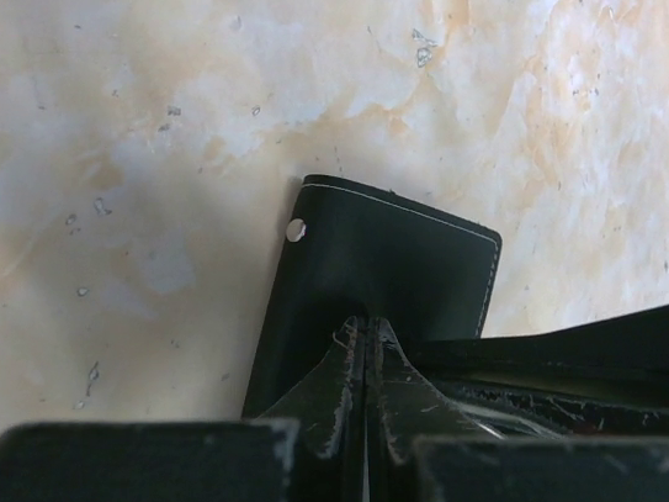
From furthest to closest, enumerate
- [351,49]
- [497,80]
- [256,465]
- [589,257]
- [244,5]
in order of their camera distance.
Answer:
1. [589,257]
2. [497,80]
3. [351,49]
4. [244,5]
5. [256,465]

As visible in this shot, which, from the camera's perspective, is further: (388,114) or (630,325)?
(388,114)

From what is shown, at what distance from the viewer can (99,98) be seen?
12.0 centimetres

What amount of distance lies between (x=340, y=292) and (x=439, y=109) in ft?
0.254

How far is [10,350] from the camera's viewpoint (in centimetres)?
11.3

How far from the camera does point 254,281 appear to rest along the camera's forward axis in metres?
0.147

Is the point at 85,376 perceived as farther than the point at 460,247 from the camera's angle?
No

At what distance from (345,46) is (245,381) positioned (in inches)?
3.98

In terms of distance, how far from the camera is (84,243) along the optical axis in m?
0.120

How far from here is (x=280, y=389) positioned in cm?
14.7

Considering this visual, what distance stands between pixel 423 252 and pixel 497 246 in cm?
3.4

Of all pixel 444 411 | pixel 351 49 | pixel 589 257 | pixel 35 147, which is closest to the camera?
pixel 444 411

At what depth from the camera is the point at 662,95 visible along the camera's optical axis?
29.9 cm

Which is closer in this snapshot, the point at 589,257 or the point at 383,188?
the point at 383,188

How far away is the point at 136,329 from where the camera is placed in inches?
5.07

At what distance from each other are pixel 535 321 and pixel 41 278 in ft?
0.645

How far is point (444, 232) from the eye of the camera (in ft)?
0.559

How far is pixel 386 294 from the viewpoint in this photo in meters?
0.162

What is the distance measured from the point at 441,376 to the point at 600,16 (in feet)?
0.670

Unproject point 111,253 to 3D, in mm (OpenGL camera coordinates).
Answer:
(-51, -1, -124)

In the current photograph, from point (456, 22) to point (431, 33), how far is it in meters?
0.014

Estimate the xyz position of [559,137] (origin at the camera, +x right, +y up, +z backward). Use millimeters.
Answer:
(102, 51, -235)

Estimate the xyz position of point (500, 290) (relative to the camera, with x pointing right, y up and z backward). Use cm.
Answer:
(6.9, -1.6, -21.7)
